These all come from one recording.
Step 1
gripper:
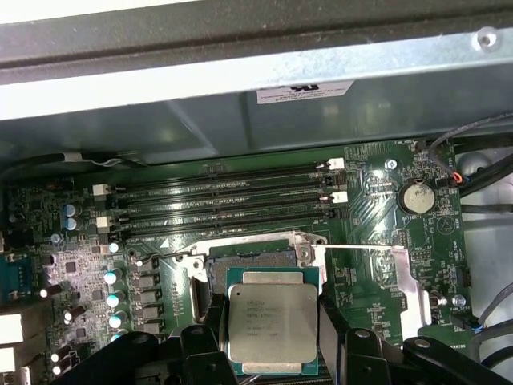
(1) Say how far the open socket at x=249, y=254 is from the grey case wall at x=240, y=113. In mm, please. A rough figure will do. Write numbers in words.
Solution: One hundred sixteen millimetres
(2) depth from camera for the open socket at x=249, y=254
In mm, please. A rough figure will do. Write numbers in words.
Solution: Two hundred thirteen millimetres
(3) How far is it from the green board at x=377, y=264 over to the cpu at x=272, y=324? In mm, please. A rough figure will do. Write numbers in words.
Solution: Ninety-six millimetres
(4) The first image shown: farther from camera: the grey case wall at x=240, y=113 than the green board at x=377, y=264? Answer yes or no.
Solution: No
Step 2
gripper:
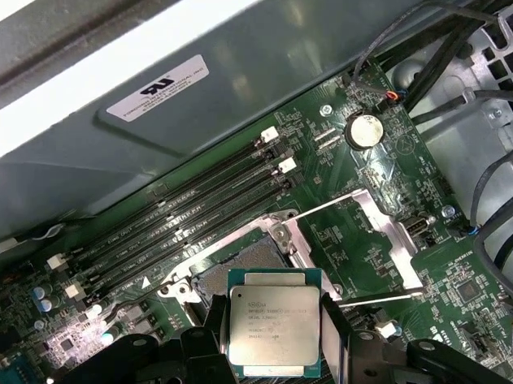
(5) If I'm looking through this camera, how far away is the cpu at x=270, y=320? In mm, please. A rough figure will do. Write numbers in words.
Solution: One hundred fifty millimetres
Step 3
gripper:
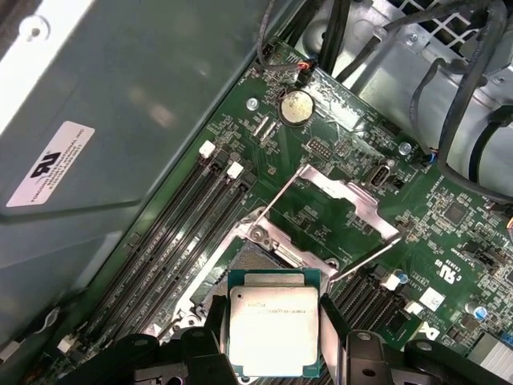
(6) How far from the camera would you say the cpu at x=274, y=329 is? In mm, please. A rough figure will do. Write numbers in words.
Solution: One hundred forty-eight millimetres
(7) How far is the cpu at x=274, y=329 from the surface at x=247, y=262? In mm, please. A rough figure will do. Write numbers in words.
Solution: Sixty-two millimetres
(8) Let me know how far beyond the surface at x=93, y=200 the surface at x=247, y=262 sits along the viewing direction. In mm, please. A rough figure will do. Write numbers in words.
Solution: Sixty-seven millimetres
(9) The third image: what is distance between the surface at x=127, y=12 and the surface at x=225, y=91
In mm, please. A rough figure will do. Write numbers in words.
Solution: One hundred twenty-one millimetres
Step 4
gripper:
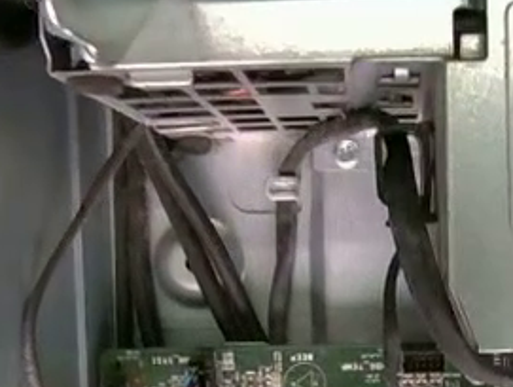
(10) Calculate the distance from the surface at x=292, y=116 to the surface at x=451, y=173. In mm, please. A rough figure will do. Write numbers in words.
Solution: Seventy-four millimetres
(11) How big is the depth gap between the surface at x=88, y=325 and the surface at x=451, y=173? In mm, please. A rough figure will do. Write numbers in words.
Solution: Eighty-six millimetres
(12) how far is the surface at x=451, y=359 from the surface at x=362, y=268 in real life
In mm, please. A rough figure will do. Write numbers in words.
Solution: Eighty-one millimetres
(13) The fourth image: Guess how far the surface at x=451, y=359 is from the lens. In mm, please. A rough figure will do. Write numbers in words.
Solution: One hundred forty-eight millimetres
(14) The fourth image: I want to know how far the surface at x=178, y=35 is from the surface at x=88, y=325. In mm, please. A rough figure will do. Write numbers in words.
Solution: One hundred six millimetres
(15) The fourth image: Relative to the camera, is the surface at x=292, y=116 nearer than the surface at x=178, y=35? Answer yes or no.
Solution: No
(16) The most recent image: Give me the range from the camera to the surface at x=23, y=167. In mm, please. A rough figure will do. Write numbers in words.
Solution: One hundred ninety-one millimetres
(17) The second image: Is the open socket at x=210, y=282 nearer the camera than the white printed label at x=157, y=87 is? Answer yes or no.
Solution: No
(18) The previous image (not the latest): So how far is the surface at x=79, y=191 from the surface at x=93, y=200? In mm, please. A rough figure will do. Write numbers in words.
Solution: Seventeen millimetres
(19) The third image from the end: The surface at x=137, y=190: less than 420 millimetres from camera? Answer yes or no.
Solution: Yes
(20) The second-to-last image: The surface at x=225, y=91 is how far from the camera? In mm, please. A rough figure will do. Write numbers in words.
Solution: One hundred ninety-eight millimetres
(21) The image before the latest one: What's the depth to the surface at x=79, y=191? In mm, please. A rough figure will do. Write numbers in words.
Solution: One hundred twenty millimetres
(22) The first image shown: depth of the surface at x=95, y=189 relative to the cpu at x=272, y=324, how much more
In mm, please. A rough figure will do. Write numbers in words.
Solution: Forty-six millimetres
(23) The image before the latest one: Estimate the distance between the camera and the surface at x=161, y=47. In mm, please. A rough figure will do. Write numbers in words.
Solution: One hundred five millimetres
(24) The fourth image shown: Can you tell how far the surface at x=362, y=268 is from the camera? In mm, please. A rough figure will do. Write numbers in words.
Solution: Two hundred twenty-nine millimetres
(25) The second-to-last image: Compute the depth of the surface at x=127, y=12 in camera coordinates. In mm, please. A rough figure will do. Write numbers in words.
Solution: Eighty millimetres
